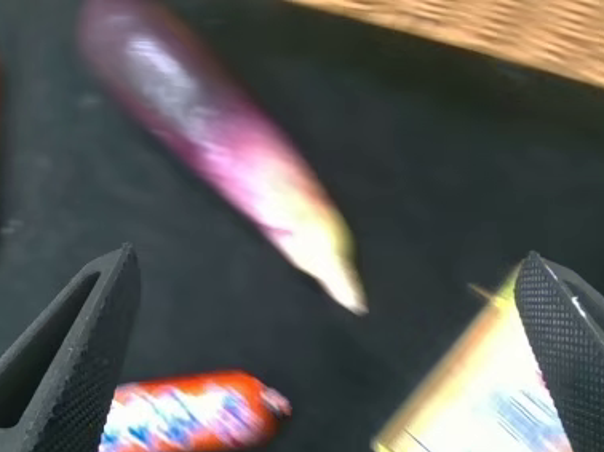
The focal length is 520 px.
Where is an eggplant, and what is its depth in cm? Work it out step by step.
Pixel: (155, 69)
Edge pixels: (205, 178), (265, 114)
Span in the image = sqrt((265 - 205)**2 + (178 - 114)**2) = 88 px
Actual span ~ 3.5 cm
Depth = focal length * actual span / span in the image = 520 * 3.5 / 88 = 20.7 cm
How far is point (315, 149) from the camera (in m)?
0.228
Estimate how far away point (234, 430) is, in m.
0.198
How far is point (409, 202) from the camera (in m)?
0.219
